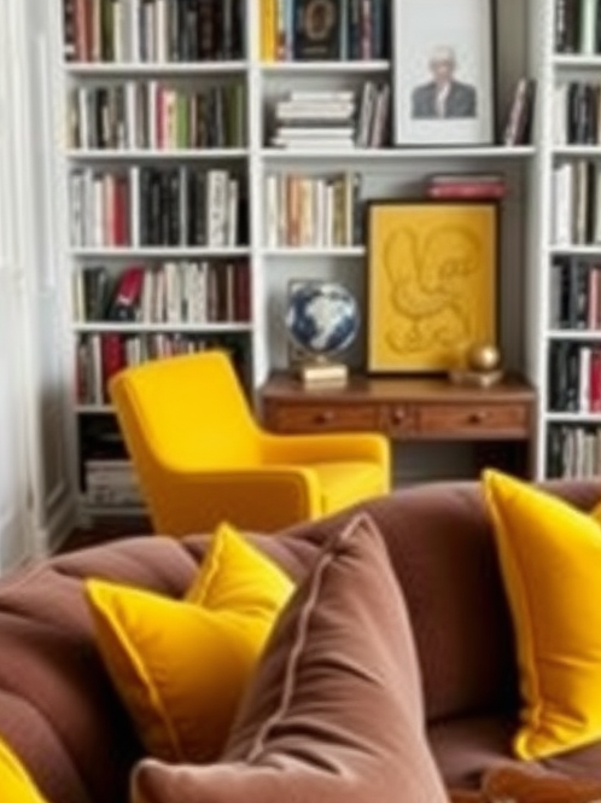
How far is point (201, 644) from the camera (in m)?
1.318
